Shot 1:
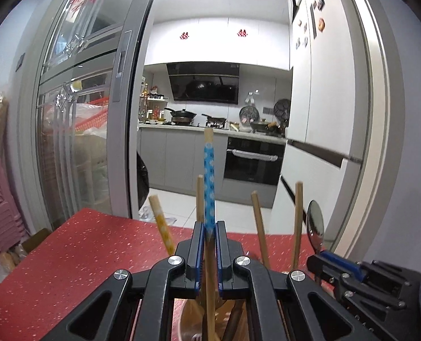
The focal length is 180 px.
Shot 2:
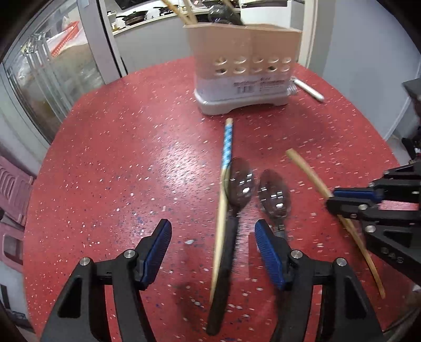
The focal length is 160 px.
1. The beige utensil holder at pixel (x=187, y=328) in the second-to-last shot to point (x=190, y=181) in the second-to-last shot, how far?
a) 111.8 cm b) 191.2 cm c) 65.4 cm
b
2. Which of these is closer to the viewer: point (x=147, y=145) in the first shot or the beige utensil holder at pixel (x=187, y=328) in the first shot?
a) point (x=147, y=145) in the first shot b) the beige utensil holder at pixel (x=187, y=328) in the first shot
b
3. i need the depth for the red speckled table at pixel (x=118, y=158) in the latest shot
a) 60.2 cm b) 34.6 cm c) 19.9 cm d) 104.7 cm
c
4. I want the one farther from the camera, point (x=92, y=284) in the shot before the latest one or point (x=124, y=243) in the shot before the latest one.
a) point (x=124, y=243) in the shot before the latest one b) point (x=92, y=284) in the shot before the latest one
a
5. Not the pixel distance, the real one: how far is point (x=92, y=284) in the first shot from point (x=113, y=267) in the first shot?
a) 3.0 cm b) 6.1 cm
b
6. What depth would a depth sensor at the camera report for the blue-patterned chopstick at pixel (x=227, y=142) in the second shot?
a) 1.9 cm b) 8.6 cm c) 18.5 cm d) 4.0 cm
c
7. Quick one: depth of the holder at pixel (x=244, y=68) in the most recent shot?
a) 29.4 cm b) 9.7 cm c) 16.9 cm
c
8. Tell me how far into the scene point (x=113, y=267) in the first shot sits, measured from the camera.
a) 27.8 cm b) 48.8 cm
a
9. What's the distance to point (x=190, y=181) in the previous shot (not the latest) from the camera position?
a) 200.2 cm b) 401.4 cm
a
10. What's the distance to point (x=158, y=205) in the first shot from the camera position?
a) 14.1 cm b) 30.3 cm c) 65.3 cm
a
